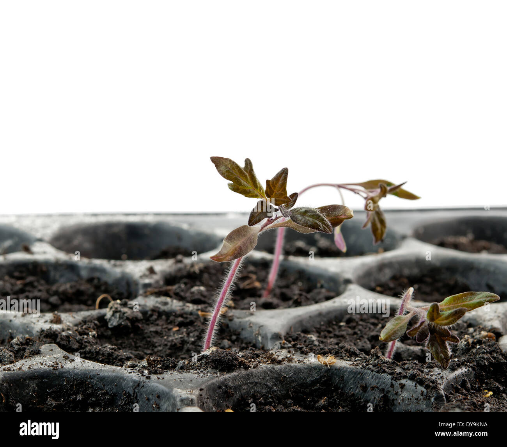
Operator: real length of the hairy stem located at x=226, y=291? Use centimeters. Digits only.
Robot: 3.4
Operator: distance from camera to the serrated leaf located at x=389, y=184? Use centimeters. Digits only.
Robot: 20.0
